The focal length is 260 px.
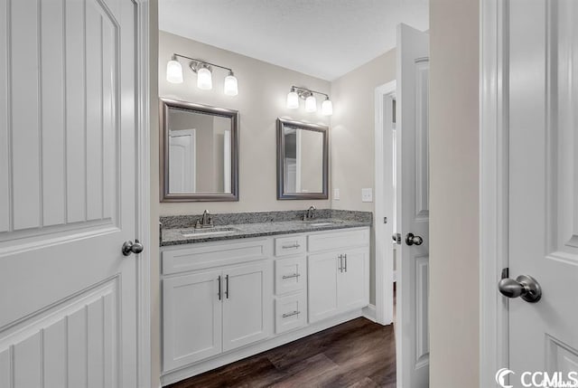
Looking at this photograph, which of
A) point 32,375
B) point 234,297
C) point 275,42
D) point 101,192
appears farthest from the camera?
point 275,42

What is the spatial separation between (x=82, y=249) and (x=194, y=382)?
4.26ft

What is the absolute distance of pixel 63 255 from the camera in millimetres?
752

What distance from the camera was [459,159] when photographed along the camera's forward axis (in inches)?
37.0

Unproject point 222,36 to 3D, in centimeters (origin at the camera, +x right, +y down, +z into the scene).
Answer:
(-54, -127, 213)

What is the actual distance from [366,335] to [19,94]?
247cm

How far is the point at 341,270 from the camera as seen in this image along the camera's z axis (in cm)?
232

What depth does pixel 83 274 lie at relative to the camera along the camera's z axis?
2.73 feet

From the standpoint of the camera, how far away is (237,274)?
1784 mm

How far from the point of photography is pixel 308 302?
2.12m

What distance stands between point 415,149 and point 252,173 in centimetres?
144

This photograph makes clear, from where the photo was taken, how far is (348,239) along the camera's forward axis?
2.36 m

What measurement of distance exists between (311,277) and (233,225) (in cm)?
79

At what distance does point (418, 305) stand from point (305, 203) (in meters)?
1.53

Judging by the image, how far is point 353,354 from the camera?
1921mm

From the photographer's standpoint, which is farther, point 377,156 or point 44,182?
point 377,156

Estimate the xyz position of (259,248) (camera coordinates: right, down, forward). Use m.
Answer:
(-0.21, 0.39, 1.88)

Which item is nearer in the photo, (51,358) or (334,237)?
(51,358)

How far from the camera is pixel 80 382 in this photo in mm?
836

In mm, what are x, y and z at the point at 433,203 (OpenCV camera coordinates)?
(573, 39, 1038)

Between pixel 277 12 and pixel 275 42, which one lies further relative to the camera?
pixel 275 42

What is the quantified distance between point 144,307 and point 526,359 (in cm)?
137

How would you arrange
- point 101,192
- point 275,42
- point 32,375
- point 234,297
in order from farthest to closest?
point 275,42, point 234,297, point 101,192, point 32,375
